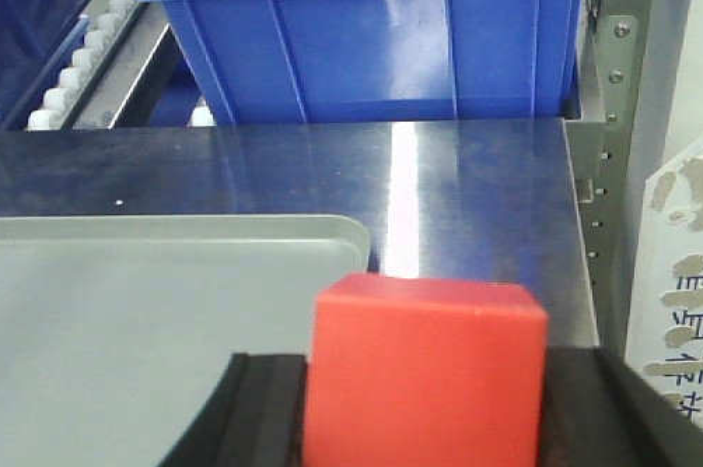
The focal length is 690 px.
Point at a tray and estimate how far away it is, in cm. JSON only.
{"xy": [111, 361], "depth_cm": 40.7}
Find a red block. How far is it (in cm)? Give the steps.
Location: (426, 404)
Edges: (306, 400), (539, 417)
Apparent span = √((539 - 306)² + (417 - 400)²) = 234 px
Real span ≈ 3.3 cm
Depth = focal length × real span / apparent span = 690 × 3.3 / 234 = 9.7 cm
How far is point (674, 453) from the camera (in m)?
0.083
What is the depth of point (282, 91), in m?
0.600
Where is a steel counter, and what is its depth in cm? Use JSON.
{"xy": [446, 192], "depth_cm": 51.6}
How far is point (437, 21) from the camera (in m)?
0.535
